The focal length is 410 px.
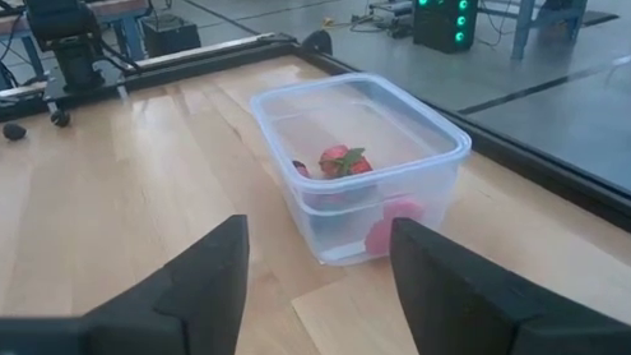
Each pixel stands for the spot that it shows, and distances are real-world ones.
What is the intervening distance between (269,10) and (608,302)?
4.67 meters

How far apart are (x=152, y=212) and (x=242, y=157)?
0.389ft

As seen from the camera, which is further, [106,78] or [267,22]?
[267,22]

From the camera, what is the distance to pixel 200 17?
13.838ft

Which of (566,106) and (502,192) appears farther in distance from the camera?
(566,106)

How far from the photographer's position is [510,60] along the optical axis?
10.853 ft

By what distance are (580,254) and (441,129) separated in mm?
136

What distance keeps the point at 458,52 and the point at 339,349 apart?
3.69 meters

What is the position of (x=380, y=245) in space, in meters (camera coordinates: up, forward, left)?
(-0.048, 0.296, -0.045)

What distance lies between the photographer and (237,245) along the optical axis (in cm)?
8.7

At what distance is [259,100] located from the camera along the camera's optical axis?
1.194 ft

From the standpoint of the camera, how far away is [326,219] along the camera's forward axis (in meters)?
0.27

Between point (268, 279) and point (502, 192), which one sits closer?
point (268, 279)

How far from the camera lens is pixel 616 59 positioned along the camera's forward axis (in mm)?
3170

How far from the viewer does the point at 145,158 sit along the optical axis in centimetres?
46.5

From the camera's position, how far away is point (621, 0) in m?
4.44

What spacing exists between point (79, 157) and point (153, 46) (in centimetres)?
216.8

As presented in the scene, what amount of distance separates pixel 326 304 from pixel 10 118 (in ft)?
1.98

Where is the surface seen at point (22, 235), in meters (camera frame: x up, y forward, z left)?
(-0.053, 0.354, 0.266)

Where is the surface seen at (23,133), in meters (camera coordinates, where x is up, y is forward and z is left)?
(0.061, 0.542, 0.406)

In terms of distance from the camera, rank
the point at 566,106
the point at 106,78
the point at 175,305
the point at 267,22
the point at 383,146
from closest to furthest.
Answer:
the point at 175,305 < the point at 383,146 < the point at 106,78 < the point at 566,106 < the point at 267,22

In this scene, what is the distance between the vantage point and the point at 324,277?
0.30m

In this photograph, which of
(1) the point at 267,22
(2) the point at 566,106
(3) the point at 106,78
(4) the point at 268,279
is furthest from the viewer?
(1) the point at 267,22
